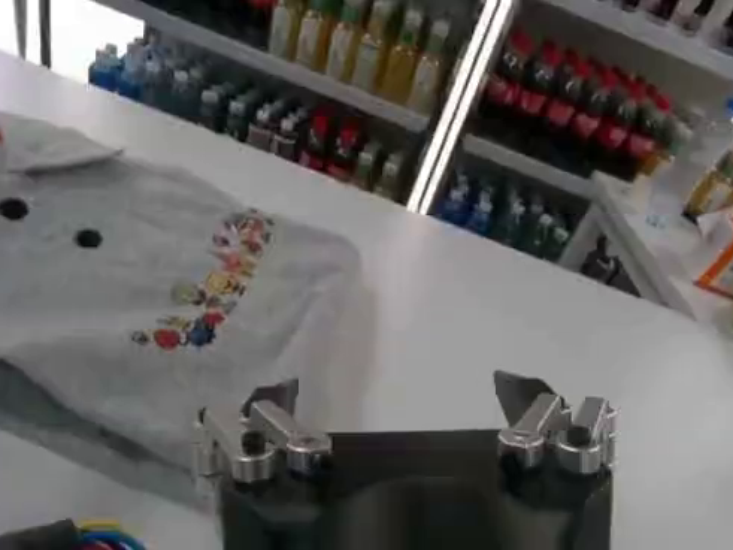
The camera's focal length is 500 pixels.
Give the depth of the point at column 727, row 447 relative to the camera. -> I'd estimate 36.4 cm.
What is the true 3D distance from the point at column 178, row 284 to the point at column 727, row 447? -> 41.5 cm or so.
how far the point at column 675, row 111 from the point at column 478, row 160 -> I'd say 49.6 cm.
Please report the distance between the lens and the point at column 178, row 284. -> Maybe 28.6 cm.
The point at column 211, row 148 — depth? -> 48.7 cm, roughly.
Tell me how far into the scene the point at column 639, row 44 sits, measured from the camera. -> 131.5 cm from the camera.
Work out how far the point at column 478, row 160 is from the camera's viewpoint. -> The point at column 478, row 160 sits about 140.4 cm away.
